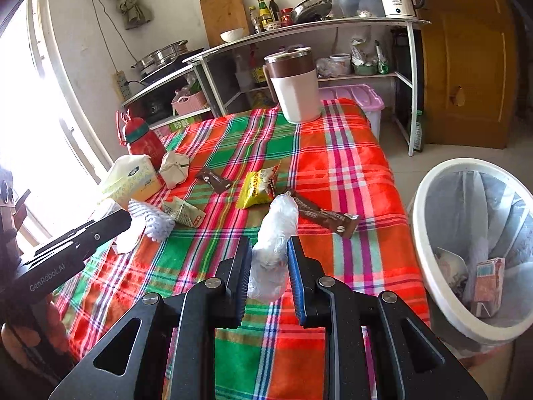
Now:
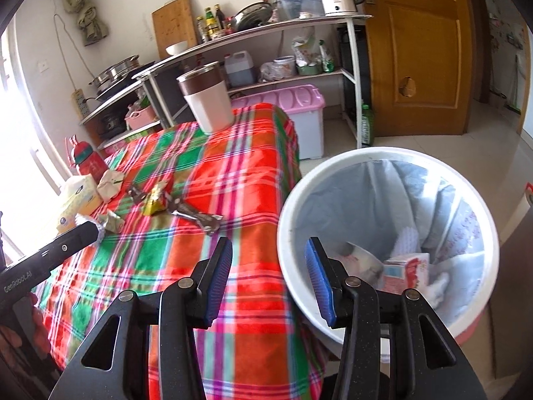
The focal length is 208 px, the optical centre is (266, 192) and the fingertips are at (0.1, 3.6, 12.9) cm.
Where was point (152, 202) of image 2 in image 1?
[252, 193]
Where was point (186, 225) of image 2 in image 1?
[305, 223]
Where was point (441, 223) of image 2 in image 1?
[509, 234]
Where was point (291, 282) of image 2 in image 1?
[438, 288]
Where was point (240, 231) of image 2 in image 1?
[376, 233]
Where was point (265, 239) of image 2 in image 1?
[406, 243]
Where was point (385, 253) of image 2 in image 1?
[466, 260]
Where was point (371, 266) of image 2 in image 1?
[458, 271]
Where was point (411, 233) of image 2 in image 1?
[484, 243]
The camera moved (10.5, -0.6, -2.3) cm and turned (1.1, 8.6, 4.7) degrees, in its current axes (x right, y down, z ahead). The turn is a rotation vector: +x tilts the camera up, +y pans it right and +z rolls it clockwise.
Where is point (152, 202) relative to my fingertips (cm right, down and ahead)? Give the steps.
In image 1: (252, 193)
Lens distortion: too large to triangulate
Depth by eye ≈ 25.0 cm
Right of the camera ≈ -15.5 cm
Down from the camera ≈ 1.4 cm
From the fingertips = (right, down, depth) − fingertips = (-15.5, 1.4, 25.0) − (0.1, 3.6, 12.9) = (-15.6, -2.2, 12.1) cm
If I closed now, would that point be between the fingertips? no
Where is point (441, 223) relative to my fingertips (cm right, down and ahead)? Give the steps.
In image 1: (509, 234)
Lens distortion: too large to triangulate
Depth by eye ≈ 20.7 cm
Right of the camera ≈ 24.1 cm
Down from the camera ≈ 4.4 cm
From the fingertips = (right, down, depth) − fingertips = (24.1, 4.4, 20.7) − (0.1, 3.6, 12.9) = (24.0, 0.8, 7.8) cm
If I closed now, would that point be between the fingertips? no
